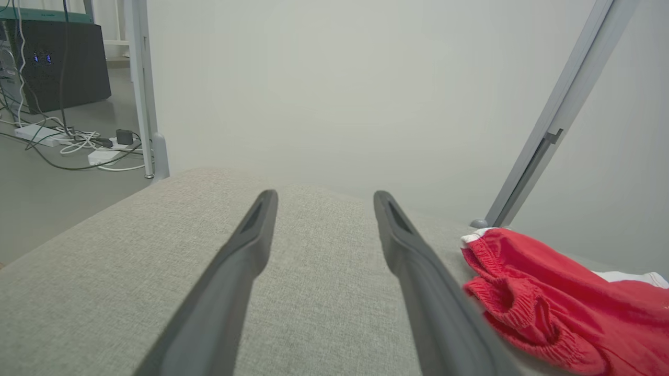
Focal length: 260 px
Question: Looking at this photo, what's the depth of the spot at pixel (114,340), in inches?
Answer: 6.6 in.

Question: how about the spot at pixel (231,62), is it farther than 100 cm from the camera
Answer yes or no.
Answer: No.

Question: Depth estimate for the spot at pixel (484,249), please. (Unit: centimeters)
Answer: 27.0 cm.

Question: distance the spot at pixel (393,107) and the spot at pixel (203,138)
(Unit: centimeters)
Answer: 56.7 cm.

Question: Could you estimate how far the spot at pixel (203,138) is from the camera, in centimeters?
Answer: 77.5 cm.

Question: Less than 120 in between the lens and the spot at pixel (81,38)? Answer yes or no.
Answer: Yes.

